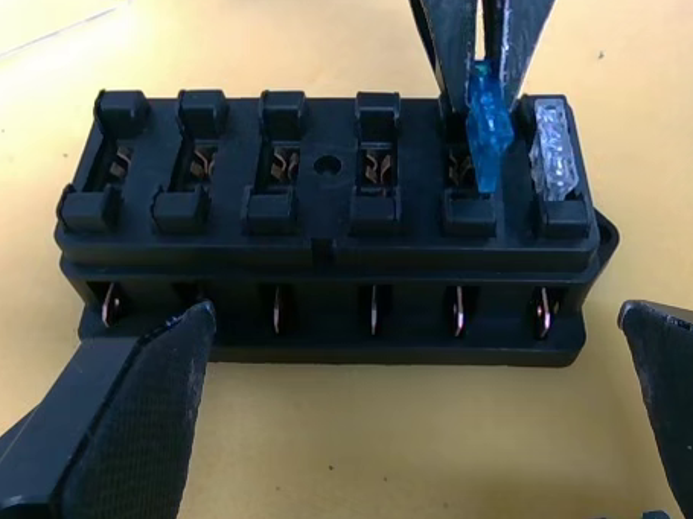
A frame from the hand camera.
### Need depth of the spot at pixel 162,518 from the camera. Use cm. Answer in JSON.
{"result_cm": 7.7}

### Report the point-to-point distance between the spot at pixel 96,318 and the spot at pixel 465,440. Use cm. Answer in JSON.
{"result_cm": 7.0}

### I want to know how far the spot at pixel 395,375 is from the camera. Use cm. Answer in JSON.
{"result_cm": 11.2}

### Give me the depth of the spot at pixel 465,440. Use cm. Answer in JSON.
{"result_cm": 10.4}

### What's the as-the-crow-flies distance from the spot at pixel 395,375 to the spot at pixel 683,210? Use cm. Answer in JSON.
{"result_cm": 7.2}

